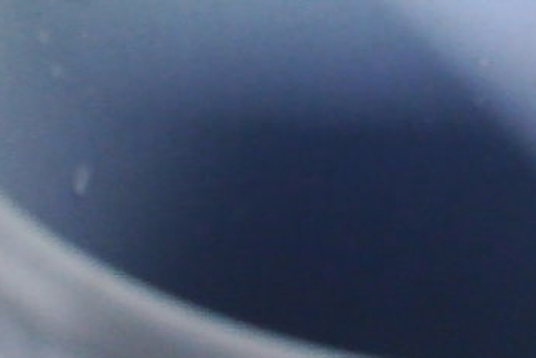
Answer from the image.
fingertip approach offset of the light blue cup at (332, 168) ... 0.009 meters
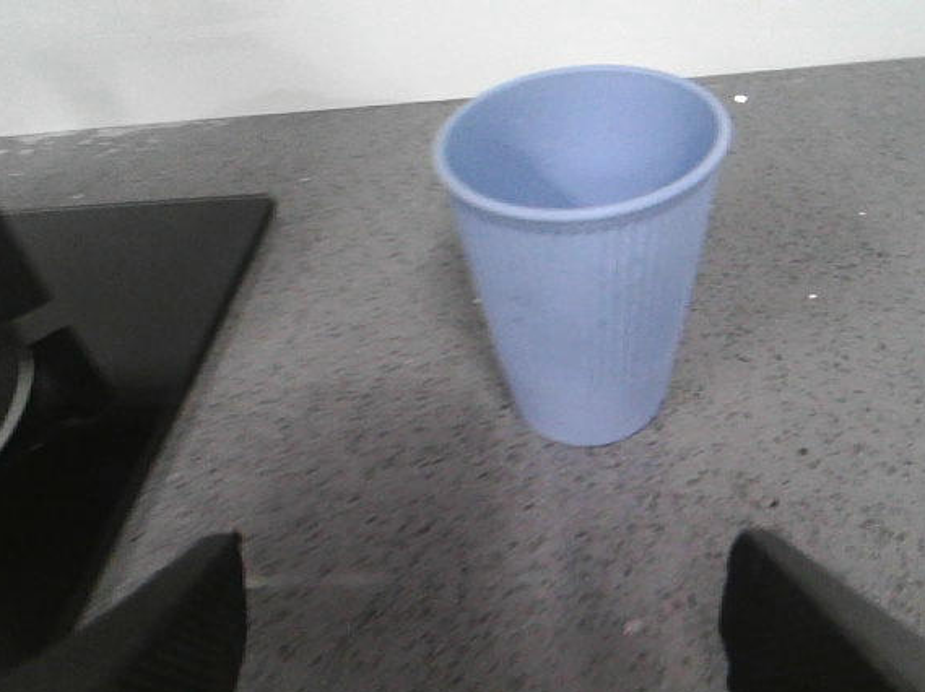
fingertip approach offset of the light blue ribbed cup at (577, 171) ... 0.169 meters
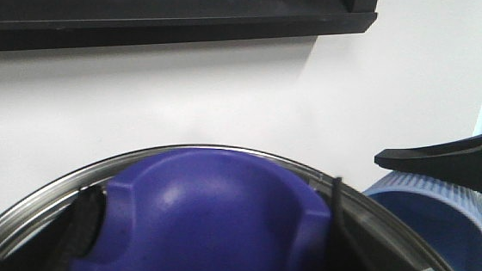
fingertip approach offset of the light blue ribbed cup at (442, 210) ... 0.108 meters
